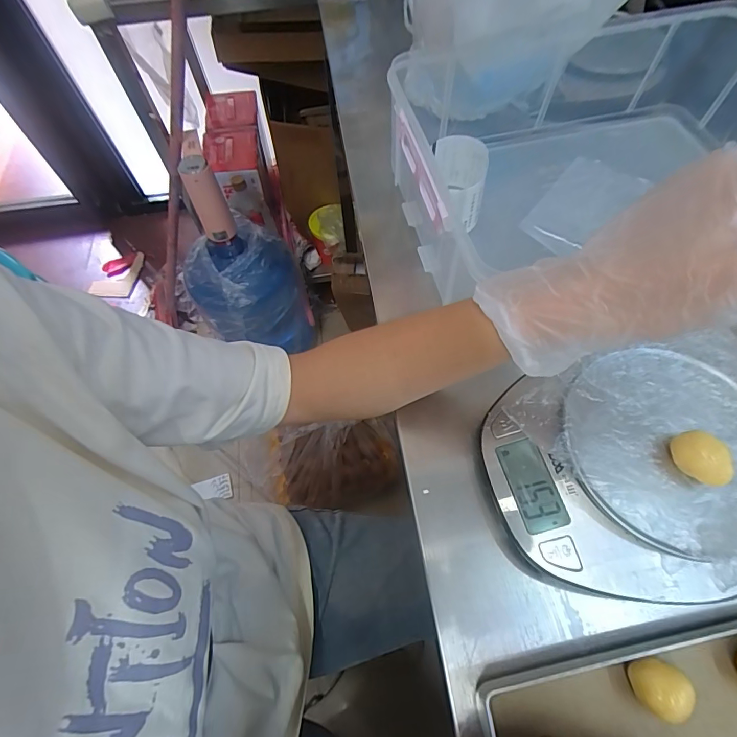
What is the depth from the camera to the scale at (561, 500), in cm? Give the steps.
Edges: (512, 384), (723, 601)
Real size across the view ≈ 19.3 cm
Size in pixels = sqrt((723 - 512)^2 + (601 - 384)^2) = 303 px
Focal length ≈ 410 px
Depth = focal length * real size / size in pixels = 410 * 19.3 / 303 = 26.1 cm
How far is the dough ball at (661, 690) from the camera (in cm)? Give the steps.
Edges: (628, 663), (691, 716)
Real size across the view ≈ 4.4 cm
Size in pixels = sqrt((691 - 628)^2 + (716 - 663)^2) = 82 px
Depth = focal length * real size / size in pixels = 410 * 4.4 / 82 = 22.0 cm
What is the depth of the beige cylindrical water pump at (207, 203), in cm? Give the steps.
Edges: (187, 155), (226, 241)
Real size across the view ≈ 18.5 cm
Size in pixels = sqrt((226 - 187)^2 + (241 - 155)^2) = 94 px
Depth = focal length * real size / size in pixels = 410 * 18.5 / 94 = 80.7 cm
